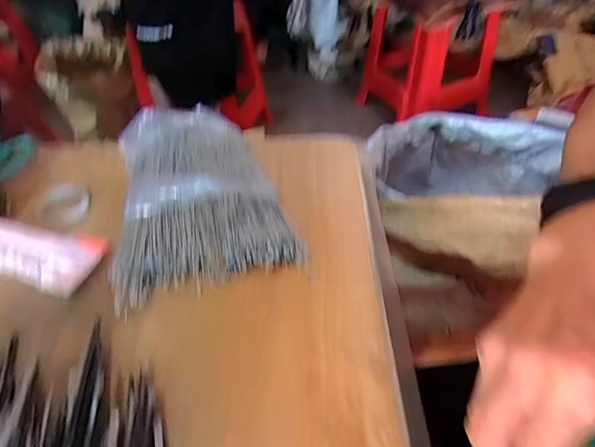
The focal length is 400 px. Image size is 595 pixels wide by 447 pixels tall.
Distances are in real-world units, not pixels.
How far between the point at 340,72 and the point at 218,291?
199.0cm

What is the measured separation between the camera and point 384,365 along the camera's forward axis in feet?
0.878

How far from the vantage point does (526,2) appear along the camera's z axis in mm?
1739

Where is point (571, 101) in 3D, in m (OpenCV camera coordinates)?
(0.821, -0.365, 1.188)

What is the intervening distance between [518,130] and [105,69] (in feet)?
4.954

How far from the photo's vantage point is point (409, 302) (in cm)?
59.5

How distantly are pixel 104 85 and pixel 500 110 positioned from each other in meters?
1.741

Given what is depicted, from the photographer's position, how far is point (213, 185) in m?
0.349

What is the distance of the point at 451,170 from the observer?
75.1 centimetres

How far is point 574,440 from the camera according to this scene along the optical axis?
0.175 meters

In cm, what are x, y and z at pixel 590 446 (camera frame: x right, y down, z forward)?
(12.6, 9.6, 17.1)

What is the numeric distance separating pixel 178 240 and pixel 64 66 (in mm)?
1489

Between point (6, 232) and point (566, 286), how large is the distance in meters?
0.402

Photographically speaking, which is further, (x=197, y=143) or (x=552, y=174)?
(x=552, y=174)

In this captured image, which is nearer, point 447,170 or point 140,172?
point 140,172

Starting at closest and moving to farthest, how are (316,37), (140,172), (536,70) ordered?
(140,172), (536,70), (316,37)

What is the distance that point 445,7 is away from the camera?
49.00 inches

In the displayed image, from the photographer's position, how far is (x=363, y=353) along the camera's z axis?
0.274 meters

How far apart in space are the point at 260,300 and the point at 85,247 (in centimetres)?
15.7

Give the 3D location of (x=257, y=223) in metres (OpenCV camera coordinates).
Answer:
(-0.034, 0.000, 0.339)

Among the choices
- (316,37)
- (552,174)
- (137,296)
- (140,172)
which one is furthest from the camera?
(316,37)

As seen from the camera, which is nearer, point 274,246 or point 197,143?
point 274,246

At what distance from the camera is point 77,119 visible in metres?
1.467
